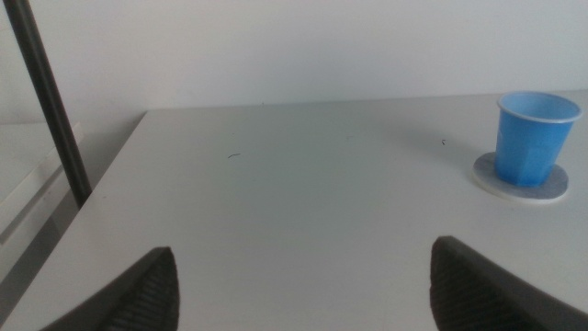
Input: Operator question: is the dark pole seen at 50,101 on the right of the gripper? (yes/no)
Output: No.
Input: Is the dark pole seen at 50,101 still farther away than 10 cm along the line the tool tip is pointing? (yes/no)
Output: Yes.
